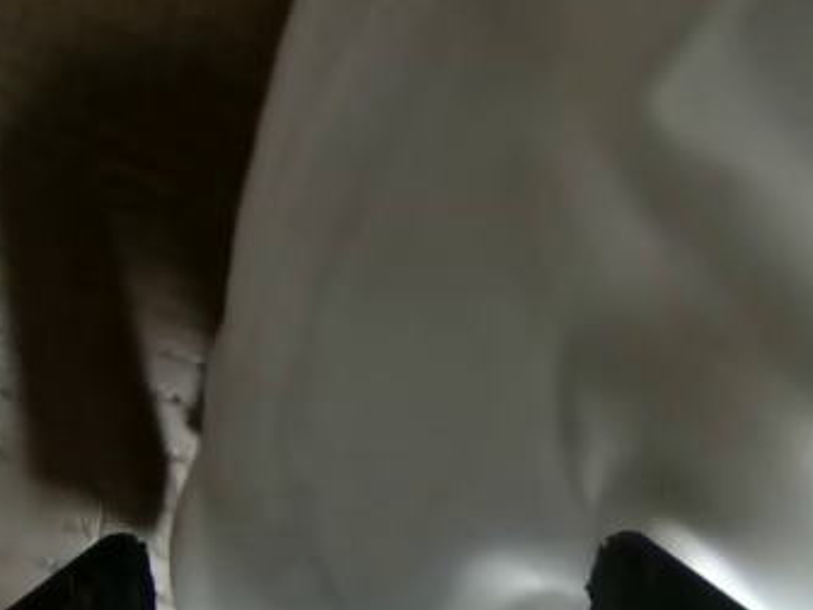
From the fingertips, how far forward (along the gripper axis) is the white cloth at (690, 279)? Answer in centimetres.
approximately 1.5 centimetres
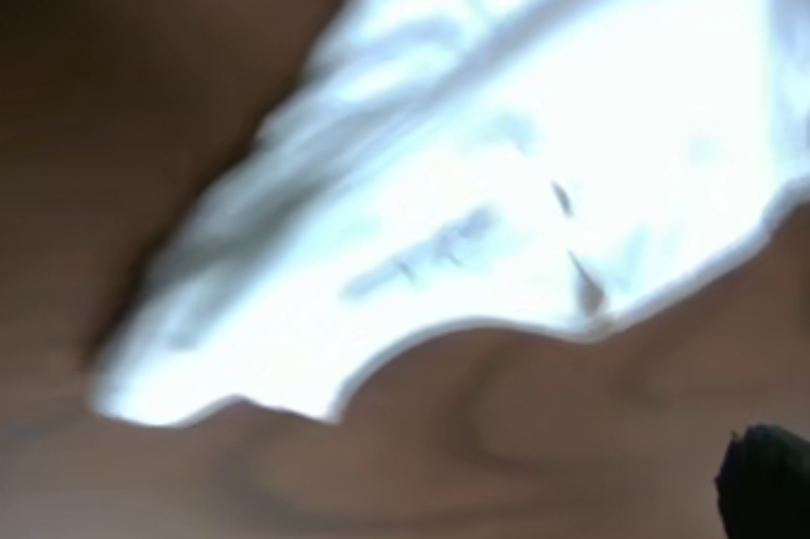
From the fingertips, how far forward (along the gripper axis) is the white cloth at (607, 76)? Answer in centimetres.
approximately 30.0 centimetres
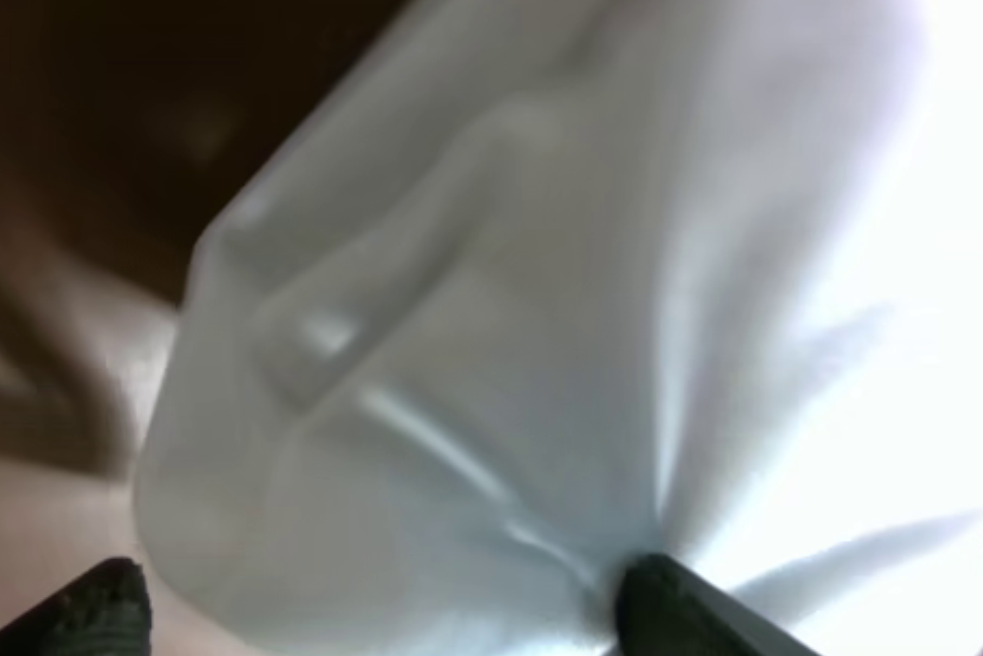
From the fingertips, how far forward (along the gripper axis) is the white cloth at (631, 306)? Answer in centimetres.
approximately 2.9 centimetres
